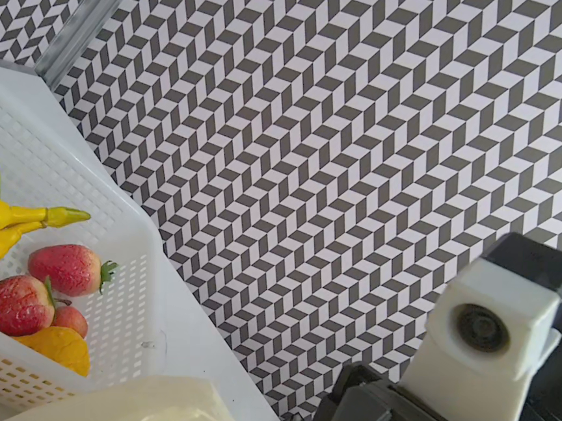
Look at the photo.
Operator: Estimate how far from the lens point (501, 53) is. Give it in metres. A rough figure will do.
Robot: Looks like 0.67 m.
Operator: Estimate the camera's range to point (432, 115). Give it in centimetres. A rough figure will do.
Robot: Around 69 cm.
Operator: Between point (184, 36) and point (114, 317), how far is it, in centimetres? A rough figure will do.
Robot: Close to 48 cm.
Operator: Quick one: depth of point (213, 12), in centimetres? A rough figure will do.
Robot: Point (213, 12) sits about 72 cm away.
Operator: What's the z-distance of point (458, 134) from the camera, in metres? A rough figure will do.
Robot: The camera is 0.69 m from point (458, 134).
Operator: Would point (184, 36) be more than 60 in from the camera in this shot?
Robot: no
